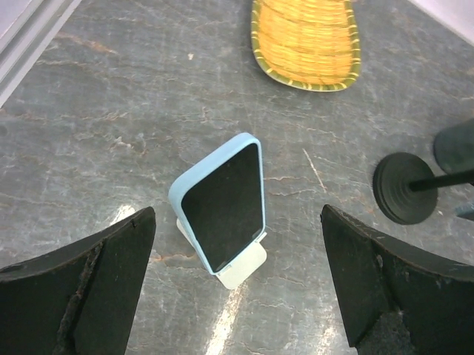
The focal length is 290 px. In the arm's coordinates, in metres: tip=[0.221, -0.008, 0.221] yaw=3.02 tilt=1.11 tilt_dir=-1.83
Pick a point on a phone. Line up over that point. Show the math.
Phone: at (216, 199)
Spot straight below the gripper: (211, 223)
Offset right in the image ≈ 0.000 m
Offset up in the image ≈ 0.016 m
Image right, in the arm's axes = (cos(yaw), sin(yaw)) = (cos(3.02), sin(3.02)) = (-0.993, 0.121)
Image up, in the arm's axes = (-sin(yaw), cos(yaw)) = (-0.121, -0.993)
Move = offset right × image right + offset up × image up = 0.000 × (-0.993, 0.121) + 0.016 × (-0.121, -0.993) = (-0.002, -0.016) m
New position = tip + move = (0.221, -0.008) + (-0.002, -0.016) = (0.219, -0.024) m
Length of the move = √((-0.002)² + (-0.016)²) = 0.016 m
Lined up before moving (within 0.02 m)? 0.016 < 0.02, so yes
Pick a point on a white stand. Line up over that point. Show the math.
White stand: at (249, 260)
Spot straight below the gripper: (211, 223)
Offset right in the image ≈ 0.071 m
Offset up in the image ≈ -0.037 m
Image right, in the arm's axes = (cos(yaw), sin(yaw)) = (cos(3.02), sin(3.02)) = (-0.993, 0.121)
Image up, in the arm's axes = (-sin(yaw), cos(yaw)) = (-0.121, -0.993)
Move = offset right × image right + offset up × image up = 0.071 × (-0.993, 0.121) + (-0.037) × (-0.121, -0.993) = (-0.066, 0.045) m
New position = tip + move = (0.221, -0.008) + (-0.066, 0.045) = (0.155, 0.037) m
Length of the move = √((-0.066)² + 0.045²) = 0.080 m
Lined up before moving (within 0.02 m)? 0.080 ≥ 0.02, so no
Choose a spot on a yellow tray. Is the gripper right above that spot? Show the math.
Yellow tray: at (305, 40)
Spot straight below the gripper: (211, 223)
Offset right in the image ≈ 0.161 m
Offset up in the image ≈ 0.285 m
Image right, in the arm's axes = (cos(yaw), sin(yaw)) = (cos(3.02), sin(3.02)) = (-0.993, 0.121)
Image up, in the arm's axes = (-sin(yaw), cos(yaw)) = (-0.121, -0.993)
Move = offset right × image right + offset up × image up = 0.161 × (-0.993, 0.121) + 0.285 × (-0.121, -0.993) = (-0.194, -0.264) m
New position = tip + move = (0.221, -0.008) + (-0.194, -0.264) = (0.027, -0.272) m
Length of the move = √((-0.194)² + (-0.264)²) = 0.328 m
Lined up (within 0.02 m)? 0.328 ≥ 0.02, so no
